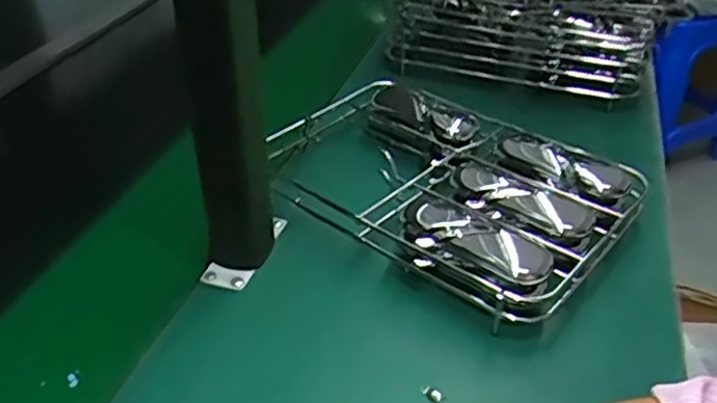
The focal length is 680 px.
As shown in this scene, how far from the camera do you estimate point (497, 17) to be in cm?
86.3

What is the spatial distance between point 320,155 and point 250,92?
0.747 feet

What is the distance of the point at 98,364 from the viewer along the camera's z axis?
522 mm

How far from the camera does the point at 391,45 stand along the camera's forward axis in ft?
3.06

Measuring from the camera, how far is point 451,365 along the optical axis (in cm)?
51.4

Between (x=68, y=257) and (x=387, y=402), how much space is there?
0.36 meters

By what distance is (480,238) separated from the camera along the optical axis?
1.861 feet

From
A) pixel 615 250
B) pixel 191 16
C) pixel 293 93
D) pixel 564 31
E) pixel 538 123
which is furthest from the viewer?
pixel 293 93

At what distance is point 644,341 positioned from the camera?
55.6 cm

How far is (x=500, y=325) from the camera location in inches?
21.19

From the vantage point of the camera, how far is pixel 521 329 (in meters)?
0.54

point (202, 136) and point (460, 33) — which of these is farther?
point (460, 33)

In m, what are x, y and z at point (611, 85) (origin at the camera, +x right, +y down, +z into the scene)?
(0.337, -0.154, 0.904)

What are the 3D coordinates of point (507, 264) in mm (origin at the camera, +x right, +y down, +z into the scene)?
(118, 50, 538)

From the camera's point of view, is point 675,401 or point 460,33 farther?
point 460,33

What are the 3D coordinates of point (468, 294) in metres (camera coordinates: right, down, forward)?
(0.088, 0.075, 0.547)

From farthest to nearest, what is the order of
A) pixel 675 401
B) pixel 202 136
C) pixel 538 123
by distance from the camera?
pixel 538 123
pixel 202 136
pixel 675 401

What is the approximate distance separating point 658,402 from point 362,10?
949 millimetres

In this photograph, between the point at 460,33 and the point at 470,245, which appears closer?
the point at 470,245

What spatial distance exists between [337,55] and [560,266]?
79.6cm

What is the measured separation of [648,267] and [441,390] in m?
0.24

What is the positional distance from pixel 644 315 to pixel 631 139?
42.8cm

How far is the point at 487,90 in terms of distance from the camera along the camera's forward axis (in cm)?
98.1
